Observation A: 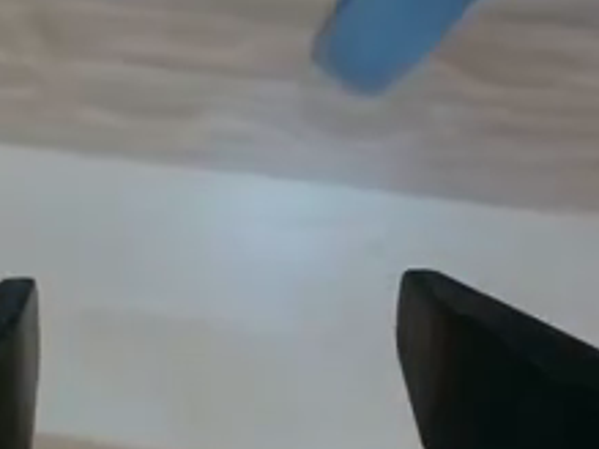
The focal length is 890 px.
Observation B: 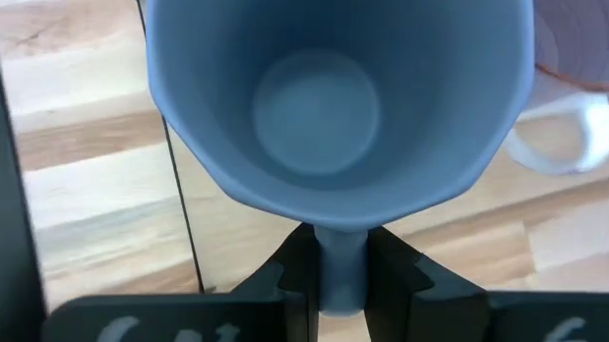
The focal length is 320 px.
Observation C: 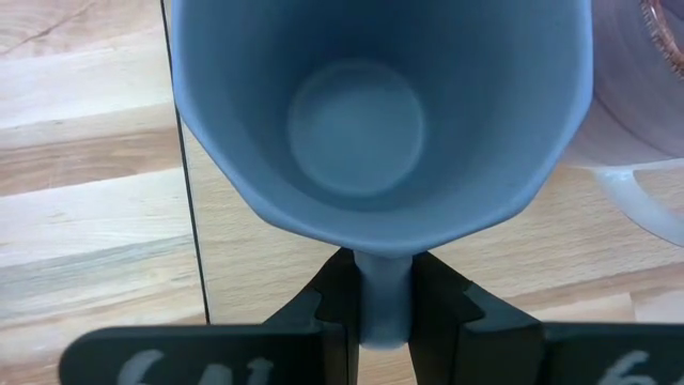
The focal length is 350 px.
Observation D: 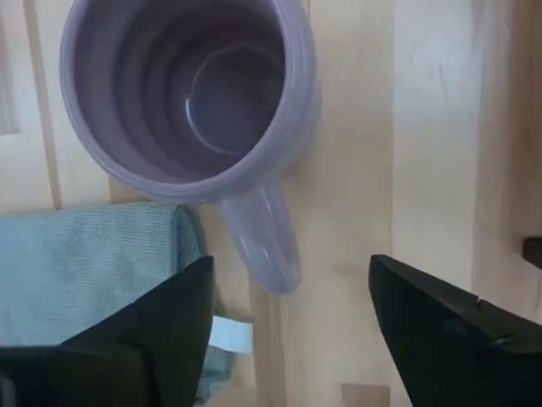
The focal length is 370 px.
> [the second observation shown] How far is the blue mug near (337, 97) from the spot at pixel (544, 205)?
245 mm
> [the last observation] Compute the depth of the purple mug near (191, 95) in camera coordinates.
207 mm
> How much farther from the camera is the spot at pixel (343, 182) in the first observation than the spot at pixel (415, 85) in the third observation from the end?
114 mm
